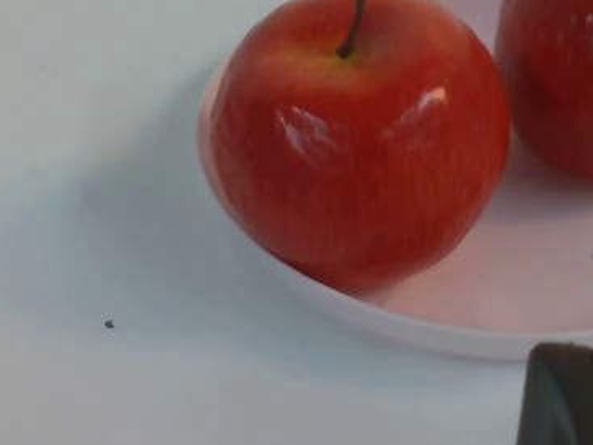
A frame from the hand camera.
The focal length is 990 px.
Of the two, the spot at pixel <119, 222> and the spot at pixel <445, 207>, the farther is the spot at pixel <119, 222>.
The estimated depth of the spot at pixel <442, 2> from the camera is 38.9 centimetres.
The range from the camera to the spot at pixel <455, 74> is 24.9 centimetres.
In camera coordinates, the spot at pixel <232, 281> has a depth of 29.7 centimetres.
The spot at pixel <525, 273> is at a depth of 29.4 centimetres.
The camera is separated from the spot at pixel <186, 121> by 35.5 centimetres.
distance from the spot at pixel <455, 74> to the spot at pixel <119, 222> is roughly 12.4 centimetres
